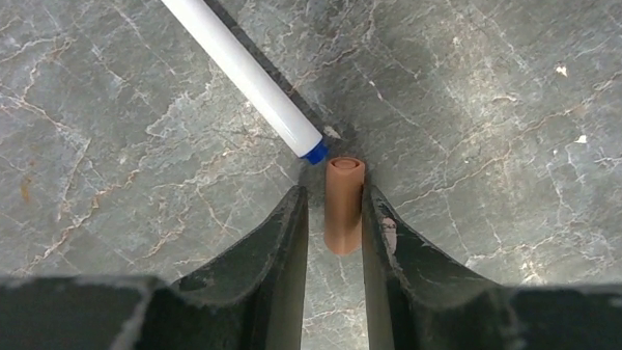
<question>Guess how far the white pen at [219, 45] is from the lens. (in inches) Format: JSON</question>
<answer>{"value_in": 5.1}</answer>
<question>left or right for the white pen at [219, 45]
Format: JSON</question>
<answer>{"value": "left"}</answer>
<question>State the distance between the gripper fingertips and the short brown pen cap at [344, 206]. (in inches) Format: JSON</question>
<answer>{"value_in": 0.4}</answer>
